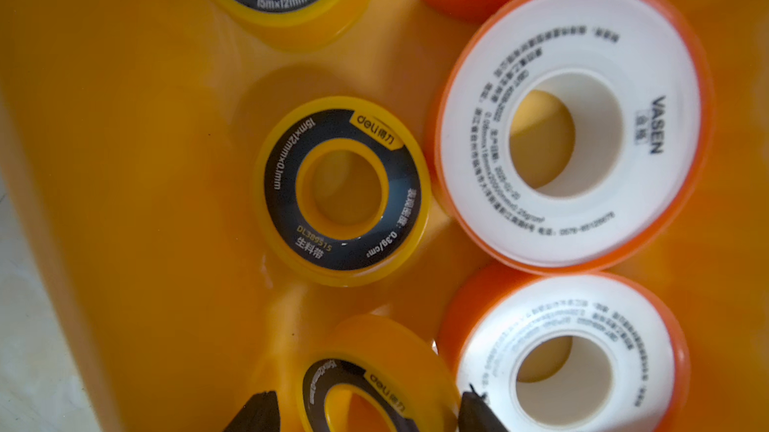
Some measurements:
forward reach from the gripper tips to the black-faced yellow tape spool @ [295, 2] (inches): 2
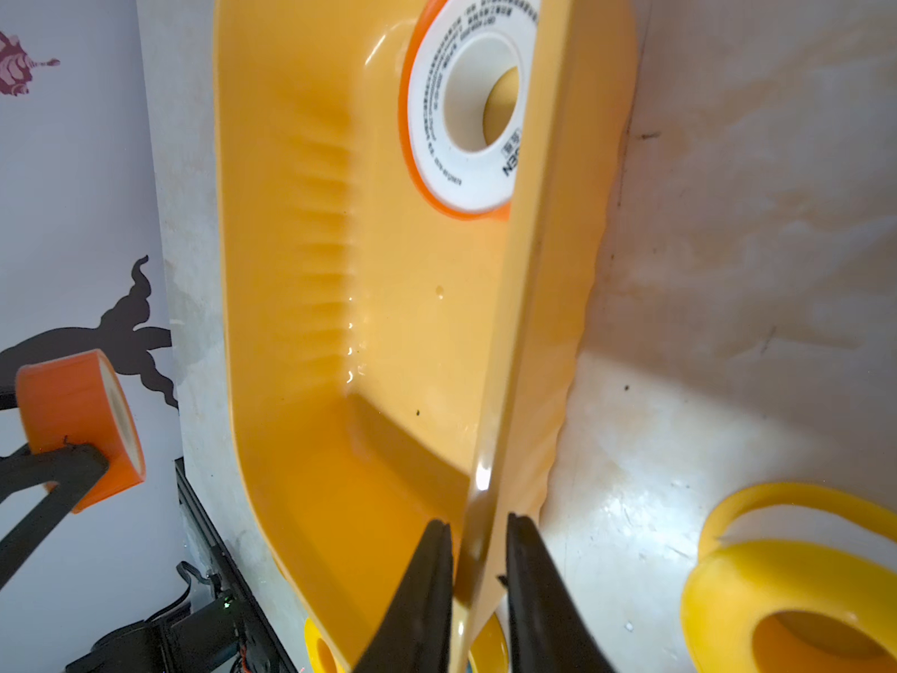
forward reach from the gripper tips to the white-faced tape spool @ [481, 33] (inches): 3
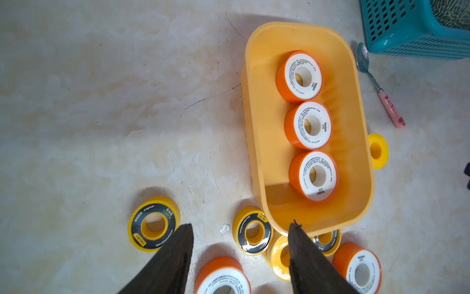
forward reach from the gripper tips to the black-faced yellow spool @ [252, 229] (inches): 4
